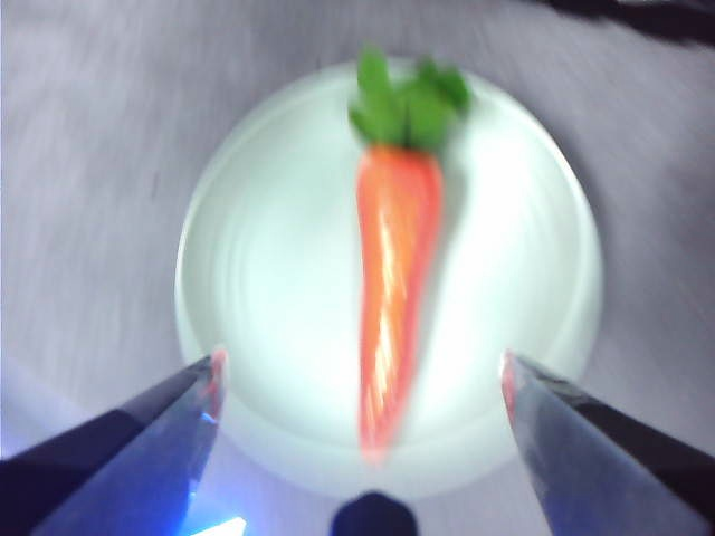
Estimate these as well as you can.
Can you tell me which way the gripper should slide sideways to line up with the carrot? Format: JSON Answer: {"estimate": "right"}
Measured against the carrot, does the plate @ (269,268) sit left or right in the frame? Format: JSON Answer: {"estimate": "left"}
